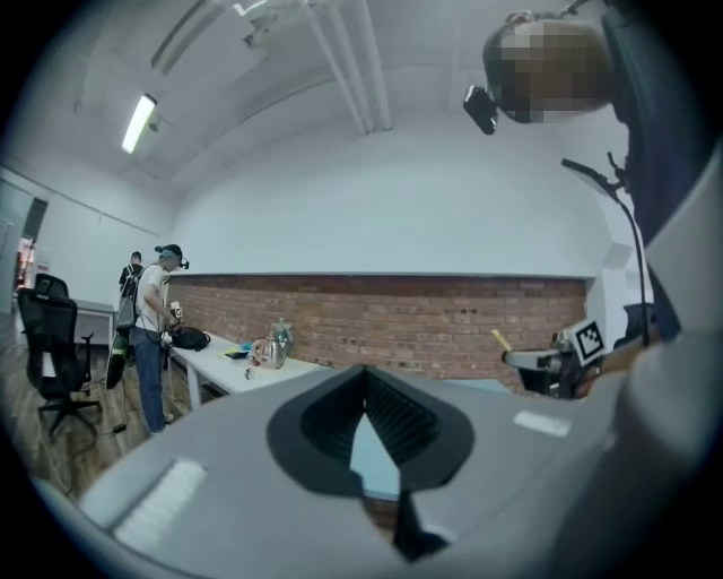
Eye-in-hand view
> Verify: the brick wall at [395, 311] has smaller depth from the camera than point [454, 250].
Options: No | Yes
No
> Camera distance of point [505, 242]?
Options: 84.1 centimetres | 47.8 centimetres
84.1 centimetres
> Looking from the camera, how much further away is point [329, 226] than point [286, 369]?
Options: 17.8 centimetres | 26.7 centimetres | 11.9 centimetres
17.8 centimetres
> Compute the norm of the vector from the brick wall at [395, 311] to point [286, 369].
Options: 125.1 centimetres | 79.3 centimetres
79.3 centimetres
